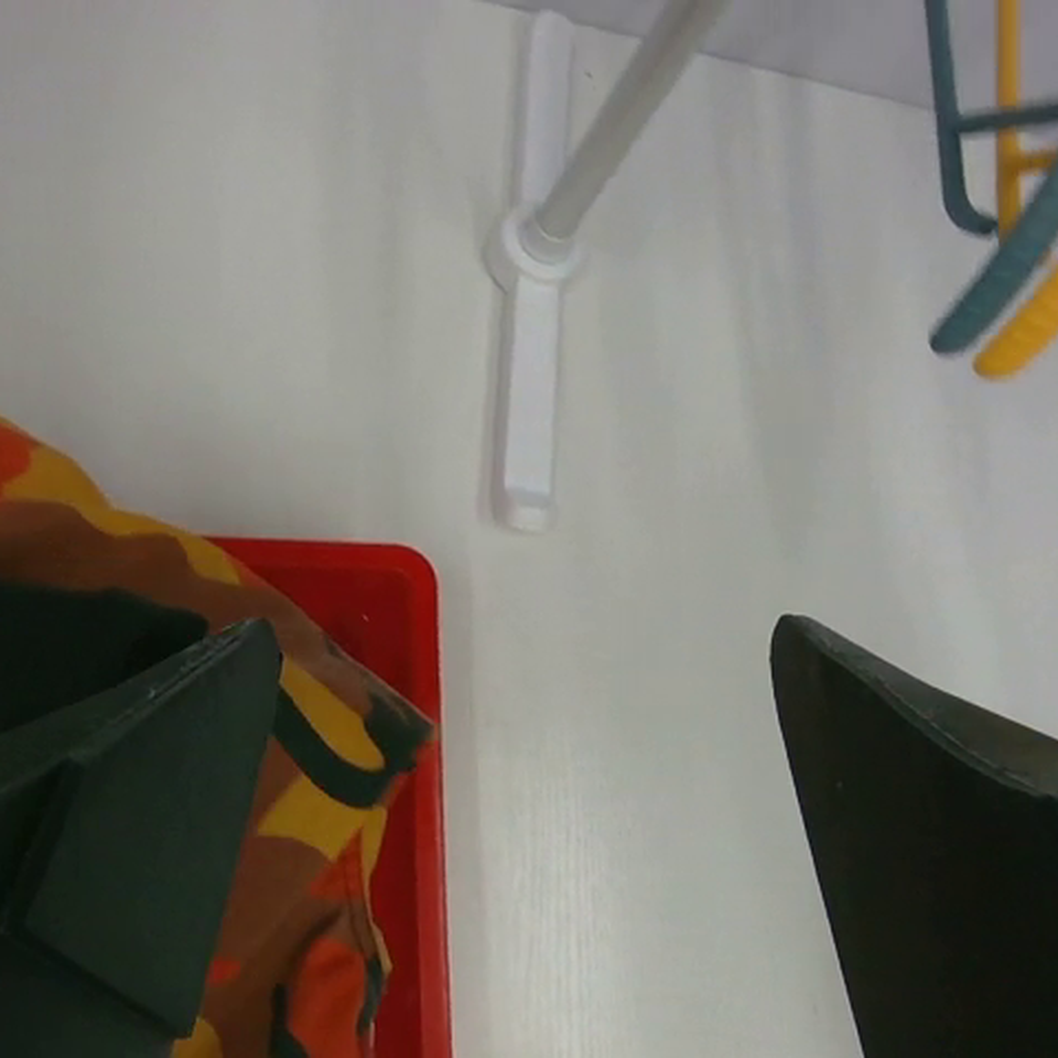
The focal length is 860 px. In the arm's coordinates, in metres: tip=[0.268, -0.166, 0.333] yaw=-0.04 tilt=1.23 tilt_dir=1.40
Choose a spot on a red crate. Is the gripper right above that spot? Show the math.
Red crate: pixel (369, 594)
Where the gripper would land: (383, 727)
Gap right in the image ≈ 0.011 m
Gap up in the image ≈ 0.074 m
Image right, in the arm's axes = (cos(yaw), sin(yaw)) = (cos(-0.04), sin(-0.04)) = (0.999, -0.040)
Image up, in the arm's axes = (-sin(yaw), cos(yaw)) = (0.040, 0.999)
Move = gap right × image right + gap up × image up = 0.011 × (0.999, -0.040) + 0.074 × (0.040, 0.999) = (0.014, 0.073) m
Goal = tip + move = (0.268, -0.166) + (0.014, 0.073) = (0.282, -0.093) m
Length of the move = √(0.014² + 0.073²) = 0.074 m
Lined up (within 0.02 m)? 0.074 ≥ 0.02, so no
